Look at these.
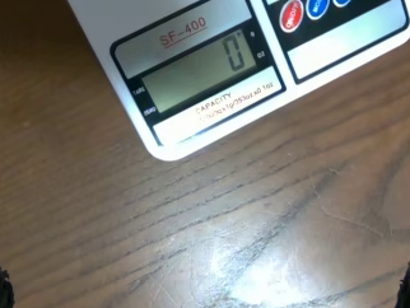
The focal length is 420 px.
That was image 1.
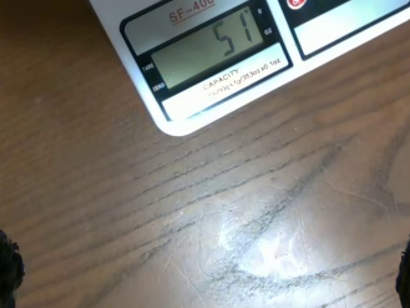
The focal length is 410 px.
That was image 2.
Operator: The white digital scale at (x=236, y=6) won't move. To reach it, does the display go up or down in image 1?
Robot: up
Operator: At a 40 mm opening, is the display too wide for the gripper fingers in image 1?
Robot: No
